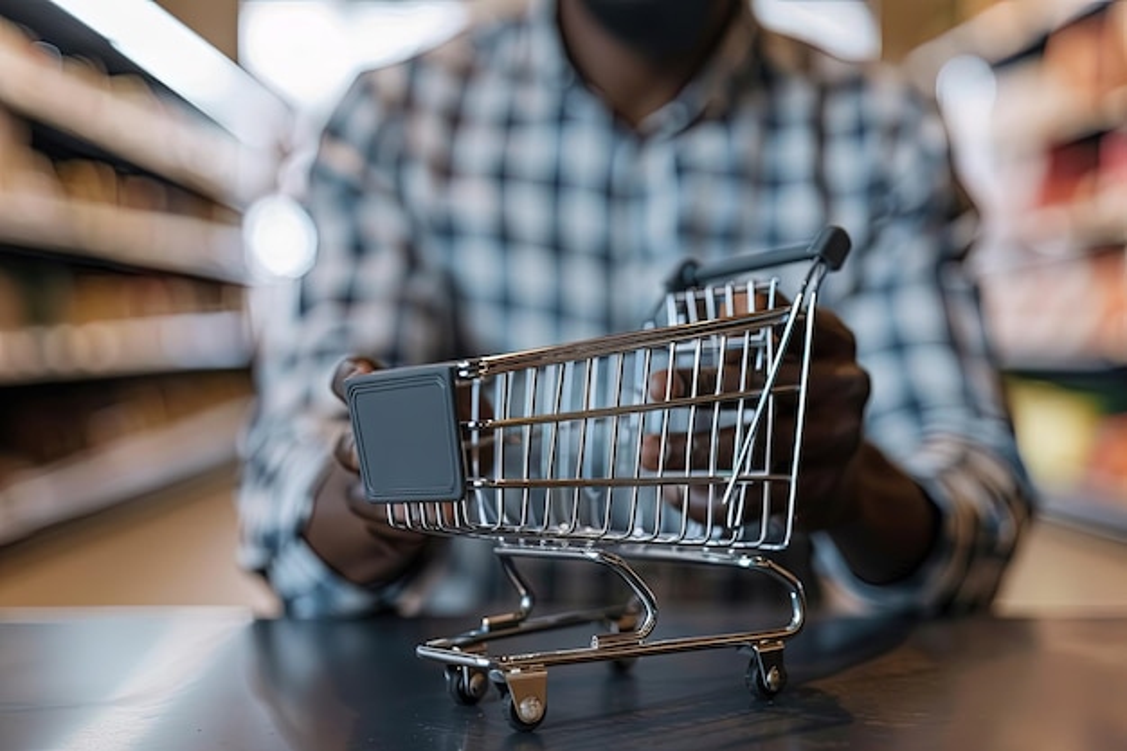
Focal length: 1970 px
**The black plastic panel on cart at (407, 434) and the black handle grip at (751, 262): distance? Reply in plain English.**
roughly 18.0 cm

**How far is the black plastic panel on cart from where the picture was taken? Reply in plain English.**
That's 69.8 cm.

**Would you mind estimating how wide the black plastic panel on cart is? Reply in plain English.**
About 4.7 cm across.

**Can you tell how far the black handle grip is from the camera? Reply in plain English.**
I'd say 80.1 cm.

